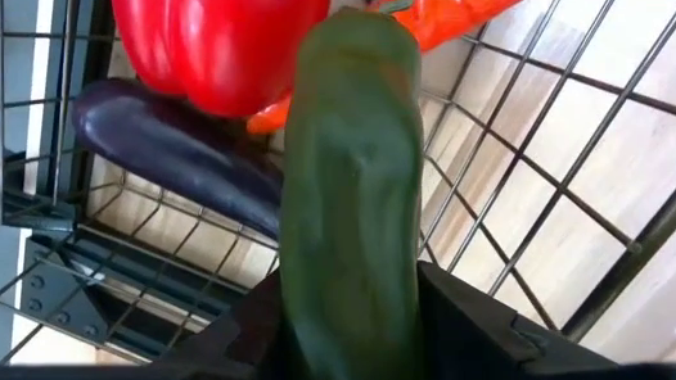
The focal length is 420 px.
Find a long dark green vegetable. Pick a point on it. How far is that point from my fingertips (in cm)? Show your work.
Where the fingertips would meet: pixel (359, 278), depth: about 11.0 cm
Long dark green vegetable: pixel (352, 167), depth: about 8.1 cm
Forward = object depth - fingertip depth = 8.1 - 11.0 = -2.9 cm
Right of the fingertips: about -0.4 cm
Down from the fingertips: about -2.6 cm
Distance = sqrt(forward^2 + right^2 + down^2) = sqrt((-2.9)^2 + (-0.4)^2 + (-2.6)^2) = 3.9 cm
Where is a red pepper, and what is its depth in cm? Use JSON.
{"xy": [212, 23], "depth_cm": 13.1}
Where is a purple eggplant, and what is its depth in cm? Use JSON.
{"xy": [139, 129], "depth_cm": 18.7}
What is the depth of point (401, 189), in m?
0.081
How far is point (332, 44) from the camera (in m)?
0.100
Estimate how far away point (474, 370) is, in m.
0.071
